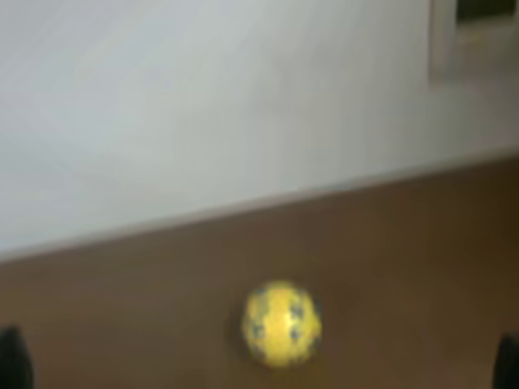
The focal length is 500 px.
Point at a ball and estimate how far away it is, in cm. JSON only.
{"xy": [281, 320], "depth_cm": 39.6}
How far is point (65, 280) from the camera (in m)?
0.57
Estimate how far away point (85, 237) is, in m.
0.65
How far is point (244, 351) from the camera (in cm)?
44.7
